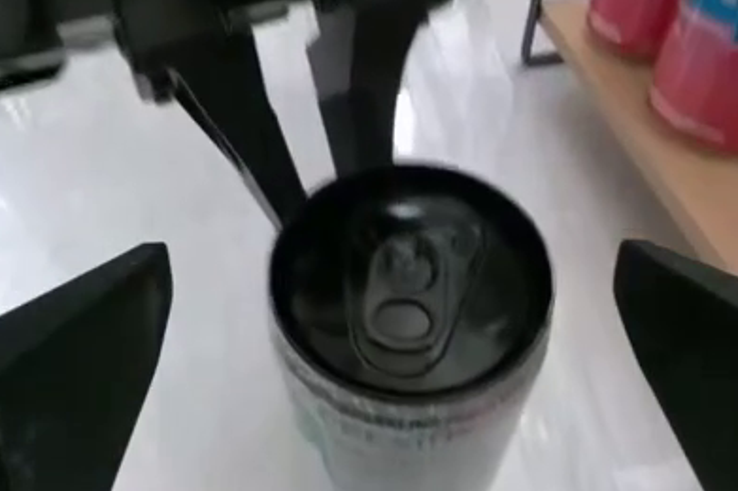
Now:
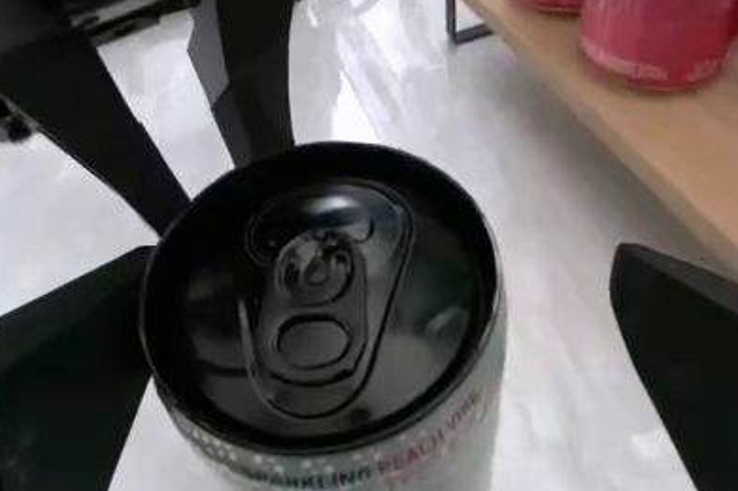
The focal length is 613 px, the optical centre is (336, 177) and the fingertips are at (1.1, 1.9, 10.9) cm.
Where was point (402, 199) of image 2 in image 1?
[481, 219]
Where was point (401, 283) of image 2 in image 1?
[474, 288]
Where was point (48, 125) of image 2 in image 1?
[202, 102]
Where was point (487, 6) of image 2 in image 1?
[565, 37]
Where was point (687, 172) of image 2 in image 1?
[726, 232]
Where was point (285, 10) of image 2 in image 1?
[407, 35]
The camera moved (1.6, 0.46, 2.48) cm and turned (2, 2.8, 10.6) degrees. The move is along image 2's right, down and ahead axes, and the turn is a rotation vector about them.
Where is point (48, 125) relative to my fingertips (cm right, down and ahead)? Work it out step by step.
Match in image 1: (202, 102)
Lens distortion: small
With the camera's turn undone = (202, 102) rotated by (-2, -2.8, -10.6) degrees = (161, 152)
Parallax in x = 161 - 48 = 113 px
Pixels from centre = 161 - 336 = -175 px
Depth = (focal length * move right - pixels from centre * move ahead) / parallax = (613 * 1.6 - (-175) * 2.48) / 113 = (980.8 - (-434)) / 113 = 1414.8 / 113 = 12.5 cm
Right of the camera = (x - centre x) * depth / focal length = (48 - 336) * 12.5 / 613 = -5.9 cm
Down from the camera = (y - centre y) * depth / focal length = (125 - 177) * 12.5 / 613 = -1.1 cm
Offset = (right, down, depth) - fingertips = (-5.9, -1.1, 12.5) - (1.1, 1.9, 10.9) = (-7.0, -3.0, 1.6) cm
Between the fingers? no
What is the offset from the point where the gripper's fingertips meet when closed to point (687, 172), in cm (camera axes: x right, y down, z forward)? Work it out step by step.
Match in image 1: (726, 232)
Lens distortion: small
With the camera's turn undone = (726, 232) rotated by (-2, -2.8, -10.6) degrees = (691, 184)
Parallax in y = 184 - 172 = 12 px
Pixels from centre = 184 - 177 = 7 px
Depth = (focal length * move down - pixels from centre * move ahead) / parallax = (613 * 0.46 - 7 * 2.48) / 12 = (281.98 - 17.36) / 12 = 264.62 / 12 = 22.1 cm
Right of the camera = (x - centre x) * depth / focal length = (687 - 336) * 22.1 / 613 = 12.7 cm
Down from the camera = (y - centre y) * depth / focal length = (172 - 177) * 22.1 / 613 = -0.2 cm
Offset = (right, down, depth) - fingertips = (12.7, -0.2, 22.1) - (1.1, 1.9, 10.9) = (11.6, -2.1, 11.2) cm
Between the fingers? no
